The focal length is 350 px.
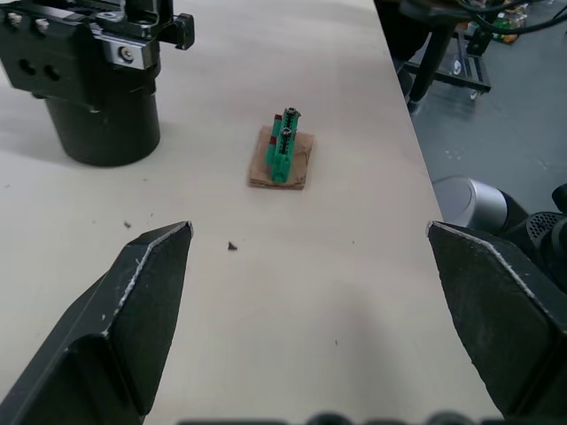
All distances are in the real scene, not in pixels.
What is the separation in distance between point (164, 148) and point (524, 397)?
18.3 cm

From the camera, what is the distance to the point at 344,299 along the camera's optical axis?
0.137 meters

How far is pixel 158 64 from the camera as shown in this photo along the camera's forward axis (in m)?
0.156

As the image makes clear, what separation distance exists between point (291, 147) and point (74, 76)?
0.319 feet

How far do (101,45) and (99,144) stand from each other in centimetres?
4.8

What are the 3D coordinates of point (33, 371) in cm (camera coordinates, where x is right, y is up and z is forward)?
(-3.9, -2.5, 5.3)

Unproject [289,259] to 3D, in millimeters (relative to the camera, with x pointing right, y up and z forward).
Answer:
(3, -20, 148)

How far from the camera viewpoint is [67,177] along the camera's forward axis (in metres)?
0.167

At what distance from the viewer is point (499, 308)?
70 mm

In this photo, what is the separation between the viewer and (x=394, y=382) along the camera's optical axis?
11.6cm

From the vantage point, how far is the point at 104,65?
13.3cm

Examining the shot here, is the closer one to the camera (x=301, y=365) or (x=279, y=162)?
(x=301, y=365)

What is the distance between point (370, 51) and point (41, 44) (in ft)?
0.929

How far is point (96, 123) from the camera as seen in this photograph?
0.496 ft

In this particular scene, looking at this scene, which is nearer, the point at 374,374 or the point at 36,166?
the point at 374,374

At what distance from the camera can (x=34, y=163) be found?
17.1 centimetres

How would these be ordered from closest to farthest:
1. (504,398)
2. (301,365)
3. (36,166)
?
(504,398) → (301,365) → (36,166)

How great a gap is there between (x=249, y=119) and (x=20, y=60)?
0.399 feet

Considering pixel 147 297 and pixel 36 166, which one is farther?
pixel 36 166

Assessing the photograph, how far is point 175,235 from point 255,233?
72 mm

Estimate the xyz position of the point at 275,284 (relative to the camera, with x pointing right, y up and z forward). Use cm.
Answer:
(-0.3, -2.9, 13.9)

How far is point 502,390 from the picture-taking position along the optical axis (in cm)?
6.9

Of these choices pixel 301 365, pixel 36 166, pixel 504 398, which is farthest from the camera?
pixel 36 166
